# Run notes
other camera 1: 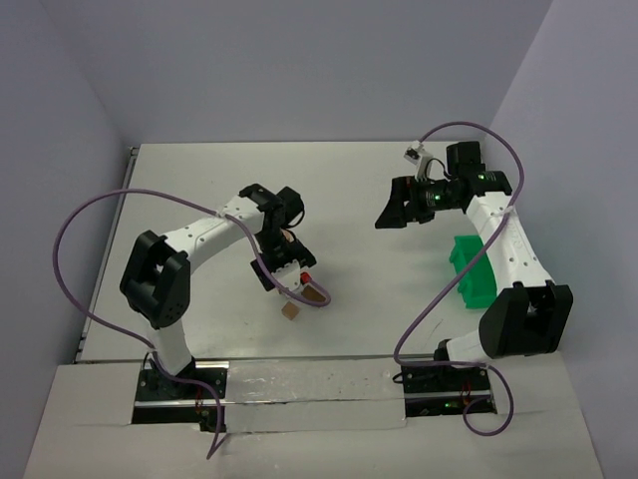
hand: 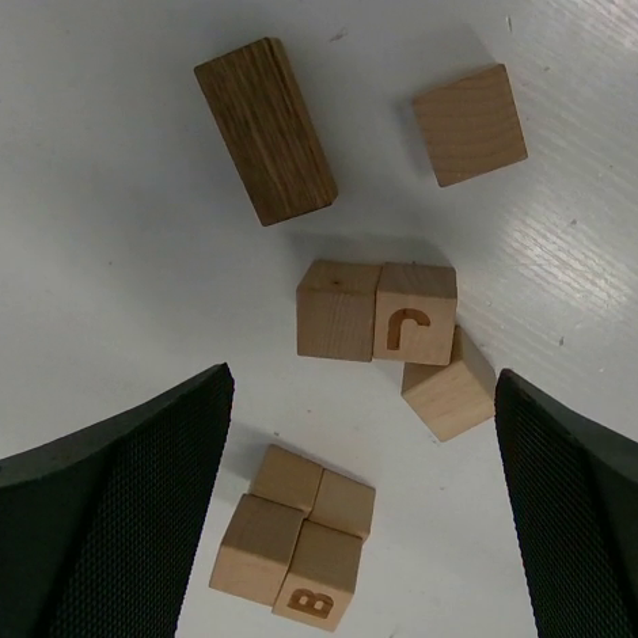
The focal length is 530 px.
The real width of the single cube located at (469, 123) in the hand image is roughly 3 cm.
